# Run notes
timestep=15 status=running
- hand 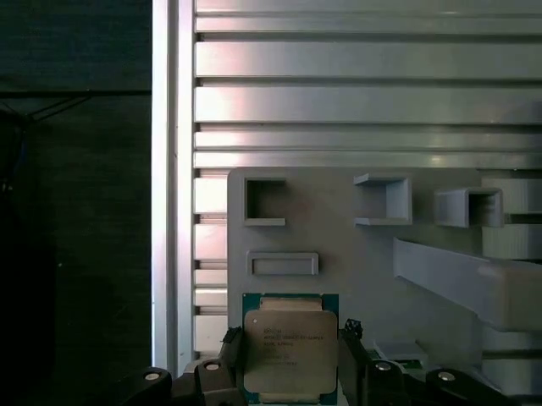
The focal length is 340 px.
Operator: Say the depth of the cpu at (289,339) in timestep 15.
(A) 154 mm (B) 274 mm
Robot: (A)
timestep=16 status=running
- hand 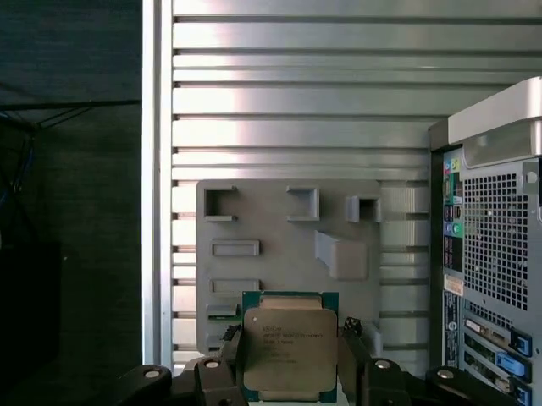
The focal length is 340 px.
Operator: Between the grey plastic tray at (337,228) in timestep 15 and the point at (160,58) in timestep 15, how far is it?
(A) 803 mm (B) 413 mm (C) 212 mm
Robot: (C)
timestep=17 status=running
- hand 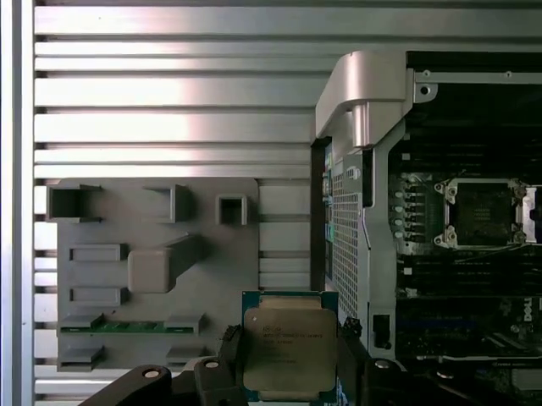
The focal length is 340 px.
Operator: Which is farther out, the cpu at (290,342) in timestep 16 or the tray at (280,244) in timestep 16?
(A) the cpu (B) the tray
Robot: (B)
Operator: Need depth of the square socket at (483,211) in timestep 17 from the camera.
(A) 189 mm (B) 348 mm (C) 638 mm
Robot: (B)
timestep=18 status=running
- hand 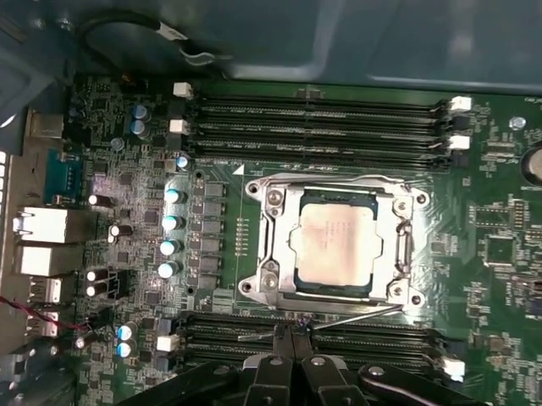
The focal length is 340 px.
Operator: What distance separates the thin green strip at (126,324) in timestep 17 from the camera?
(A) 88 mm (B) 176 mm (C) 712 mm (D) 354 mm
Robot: (D)
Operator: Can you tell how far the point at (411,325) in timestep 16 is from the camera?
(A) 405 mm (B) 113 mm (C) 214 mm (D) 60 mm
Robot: (A)
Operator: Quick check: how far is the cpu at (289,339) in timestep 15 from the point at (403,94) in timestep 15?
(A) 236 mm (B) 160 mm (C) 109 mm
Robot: (A)
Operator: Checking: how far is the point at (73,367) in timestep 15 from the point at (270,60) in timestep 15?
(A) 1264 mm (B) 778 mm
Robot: (A)
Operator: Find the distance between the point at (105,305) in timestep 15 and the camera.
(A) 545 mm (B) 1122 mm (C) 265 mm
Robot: (B)
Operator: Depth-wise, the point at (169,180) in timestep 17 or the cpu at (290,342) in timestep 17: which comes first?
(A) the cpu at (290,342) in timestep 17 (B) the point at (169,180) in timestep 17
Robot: (A)
